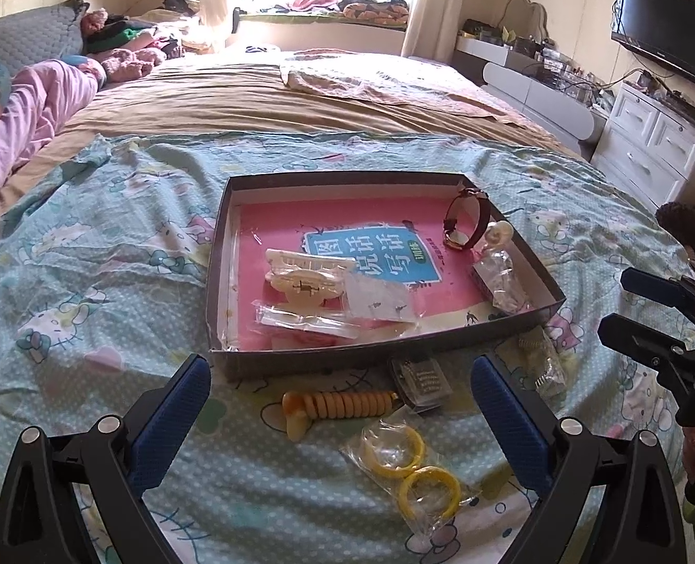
Estimate how far from the lens the spot at pixel (x=270, y=330) is. Measure in centimetres. Digits only.
Answer: 22.4
The spot at pixel (x=274, y=87): less than 41 cm from camera?
Answer: Nope
Give me the depth of the spot at pixel (x=305, y=16). Measure in centimetres. Digits only.
Answer: 200.0
